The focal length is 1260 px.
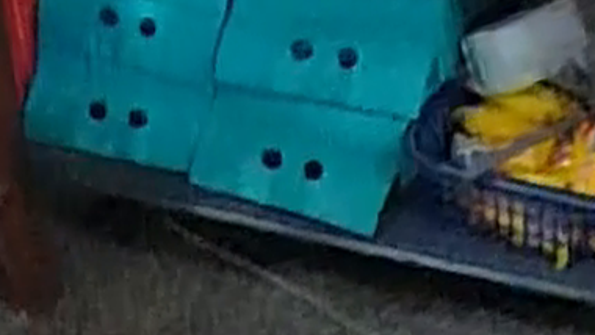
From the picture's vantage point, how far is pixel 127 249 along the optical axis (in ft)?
4.797

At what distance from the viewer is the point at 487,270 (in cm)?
119.3

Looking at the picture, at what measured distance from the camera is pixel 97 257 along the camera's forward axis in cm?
148.4

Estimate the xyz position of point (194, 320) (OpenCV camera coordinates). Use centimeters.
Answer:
(-11.6, 17.3, 143.4)

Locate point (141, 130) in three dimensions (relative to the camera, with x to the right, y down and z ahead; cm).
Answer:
(-17.0, -4.0, 137.2)

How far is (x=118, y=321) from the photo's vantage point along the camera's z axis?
4.912 ft

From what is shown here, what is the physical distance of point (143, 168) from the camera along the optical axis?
1.349 m

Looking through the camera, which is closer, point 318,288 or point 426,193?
point 426,193

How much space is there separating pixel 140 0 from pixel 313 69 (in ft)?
0.720

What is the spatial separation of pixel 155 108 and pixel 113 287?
257 mm

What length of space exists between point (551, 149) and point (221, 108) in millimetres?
346

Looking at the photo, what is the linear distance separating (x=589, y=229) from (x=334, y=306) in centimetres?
33.3

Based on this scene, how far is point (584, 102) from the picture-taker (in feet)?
4.070

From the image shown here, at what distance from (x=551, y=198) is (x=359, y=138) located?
0.230 m

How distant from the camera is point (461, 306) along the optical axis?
4.357ft

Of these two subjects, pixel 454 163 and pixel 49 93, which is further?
pixel 49 93

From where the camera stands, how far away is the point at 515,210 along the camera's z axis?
116.2 centimetres

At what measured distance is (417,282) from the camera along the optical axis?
1.326m

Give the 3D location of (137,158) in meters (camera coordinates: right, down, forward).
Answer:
(-0.177, -0.010, 1.385)

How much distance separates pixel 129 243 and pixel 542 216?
1.684 feet
